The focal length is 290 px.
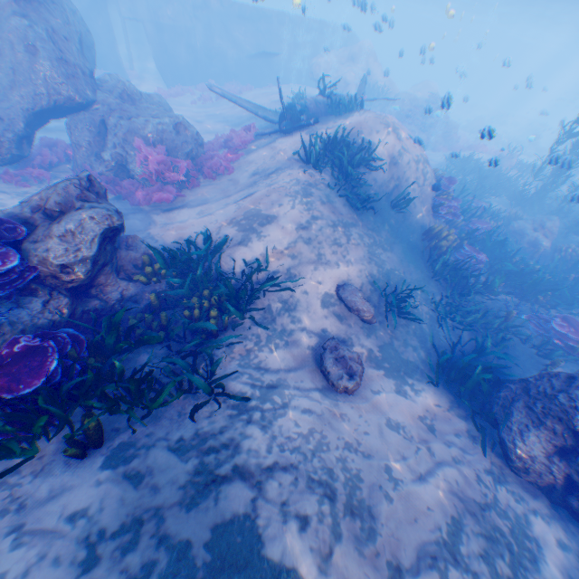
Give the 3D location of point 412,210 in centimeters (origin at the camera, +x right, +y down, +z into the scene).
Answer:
(471, -304, 1112)

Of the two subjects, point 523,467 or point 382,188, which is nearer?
point 523,467

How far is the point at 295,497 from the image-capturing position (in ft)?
12.3

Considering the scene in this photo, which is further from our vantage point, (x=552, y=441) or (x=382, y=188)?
(x=382, y=188)

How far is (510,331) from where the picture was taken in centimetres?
882

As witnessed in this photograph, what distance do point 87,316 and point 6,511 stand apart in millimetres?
3449

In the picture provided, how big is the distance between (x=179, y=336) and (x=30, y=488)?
10.6ft

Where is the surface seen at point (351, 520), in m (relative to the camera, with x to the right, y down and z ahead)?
(0.79, 2.95, 3.70)

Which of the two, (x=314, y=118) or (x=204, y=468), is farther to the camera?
(x=314, y=118)

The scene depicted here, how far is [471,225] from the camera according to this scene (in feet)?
41.4

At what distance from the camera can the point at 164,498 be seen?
11.2 feet

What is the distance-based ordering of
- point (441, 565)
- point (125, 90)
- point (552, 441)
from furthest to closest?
point (125, 90), point (552, 441), point (441, 565)

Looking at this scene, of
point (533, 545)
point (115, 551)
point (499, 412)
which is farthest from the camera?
point (499, 412)

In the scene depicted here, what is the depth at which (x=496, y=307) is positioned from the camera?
9.95 m

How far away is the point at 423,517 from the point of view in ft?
13.5

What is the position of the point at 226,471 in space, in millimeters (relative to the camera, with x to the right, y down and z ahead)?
(-839, 2433, 3863)

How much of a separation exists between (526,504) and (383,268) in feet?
19.9

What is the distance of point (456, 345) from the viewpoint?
8.23 metres

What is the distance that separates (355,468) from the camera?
4465 mm

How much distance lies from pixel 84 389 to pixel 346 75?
31.4 meters

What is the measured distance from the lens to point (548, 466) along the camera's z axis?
526 cm

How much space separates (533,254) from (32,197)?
17.5 m

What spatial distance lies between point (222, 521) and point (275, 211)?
7.20 meters
